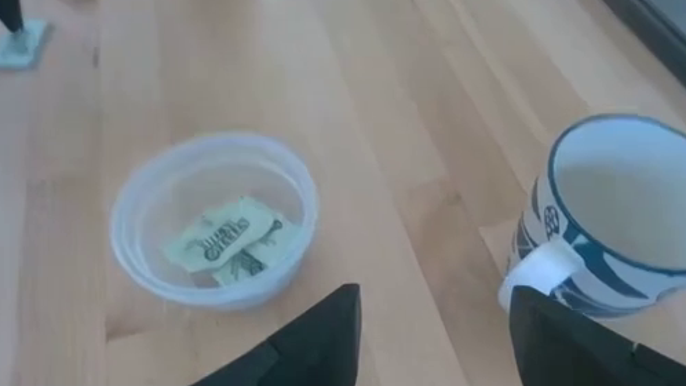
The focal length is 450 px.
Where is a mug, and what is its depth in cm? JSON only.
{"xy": [632, 225], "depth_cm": 23.3}
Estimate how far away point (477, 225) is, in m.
0.304
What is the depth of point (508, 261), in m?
0.276
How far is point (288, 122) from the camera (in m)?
0.343
